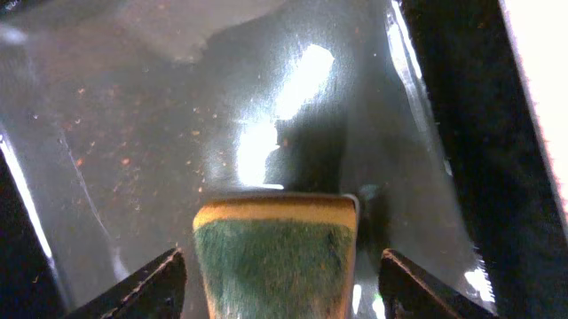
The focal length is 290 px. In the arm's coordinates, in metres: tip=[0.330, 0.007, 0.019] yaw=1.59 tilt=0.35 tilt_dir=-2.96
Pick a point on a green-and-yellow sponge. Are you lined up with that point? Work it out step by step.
Green-and-yellow sponge: pixel (276, 257)
Going straight down, the gripper lands at: (280, 263)
Gap right in the picture ≈ -0.002 m
Gap up in the picture ≈ 0.002 m
Picture right, in the arm's axes = (cos(yaw), sin(yaw)) = (cos(1.59), sin(1.59)) = (-0.019, 1.000)
Picture up, in the arm's axes = (-sin(yaw), cos(yaw)) = (-1.000, -0.019)
Move = gap right × picture right + gap up × picture up = -0.002 × (-0.019, 1.000) + 0.002 × (-1.000, -0.019) = (-0.002, -0.002) m
Target = tip + move = (0.330, 0.007) + (-0.002, -0.002) = (0.328, 0.005) m
Distance to move = √((-0.002)² + (-0.002)²) = 0.003 m
Lined up (within 0.02 m)? 0.003 < 0.02, so yes
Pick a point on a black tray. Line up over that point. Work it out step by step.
Black tray: pixel (133, 105)
Going straight down, the gripper lands at: (280, 263)
Gap right in the picture ≈ -0.064 m
Gap up in the picture ≈ 0.054 m
Picture right, in the arm's axes = (cos(yaw), sin(yaw)) = (cos(1.59), sin(1.59)) = (-0.019, 1.000)
Picture up, in the arm's axes = (-sin(yaw), cos(yaw)) = (-1.000, -0.019)
Move = gap right × picture right + gap up × picture up = -0.064 × (-0.019, 1.000) + 0.054 × (-1.000, -0.019) = (-0.053, -0.065) m
Target = tip + move = (0.330, 0.007) + (-0.053, -0.065) = (0.277, -0.058) m
Distance to move = √((-0.053)² + (-0.065)²) = 0.084 m
Lined up before the move (within 0.02 m)? 0.084 ≥ 0.02, so no
